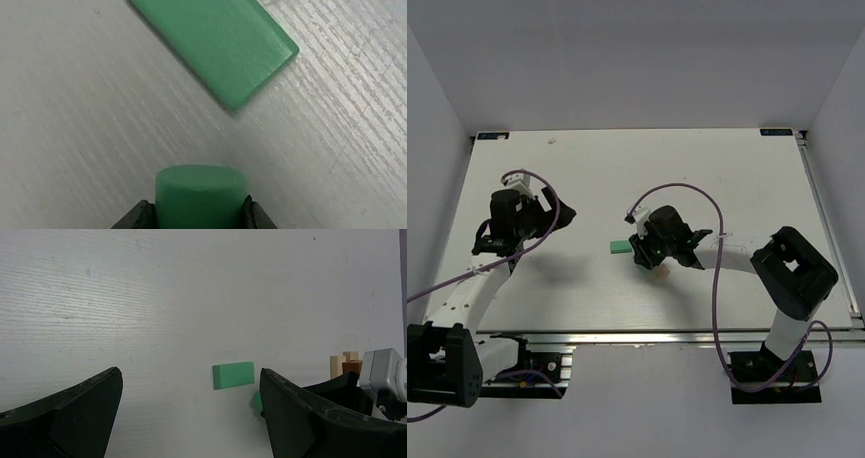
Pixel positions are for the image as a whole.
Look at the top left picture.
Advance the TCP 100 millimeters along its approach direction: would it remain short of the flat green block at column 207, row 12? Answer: No.
